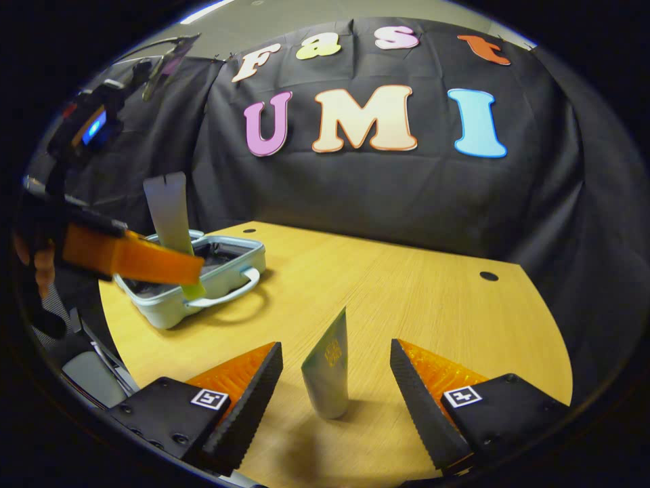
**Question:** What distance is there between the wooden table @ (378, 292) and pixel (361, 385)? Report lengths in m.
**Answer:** 0.249 m

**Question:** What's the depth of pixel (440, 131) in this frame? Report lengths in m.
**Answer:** 0.545 m

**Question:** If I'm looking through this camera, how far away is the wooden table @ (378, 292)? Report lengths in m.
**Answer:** 0.444 m

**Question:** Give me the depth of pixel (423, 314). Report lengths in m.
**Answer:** 0.365 m

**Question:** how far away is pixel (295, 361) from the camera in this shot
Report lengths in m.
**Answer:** 0.264 m

